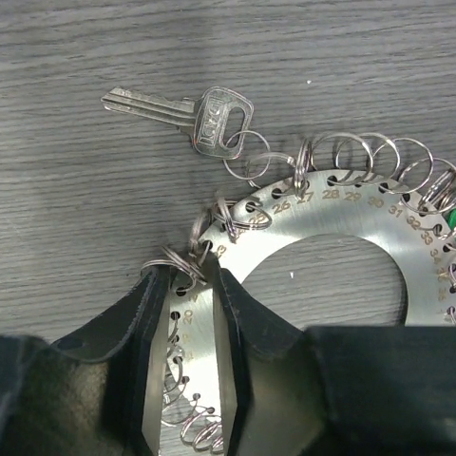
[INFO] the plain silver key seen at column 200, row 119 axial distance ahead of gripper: 3.5 centimeters
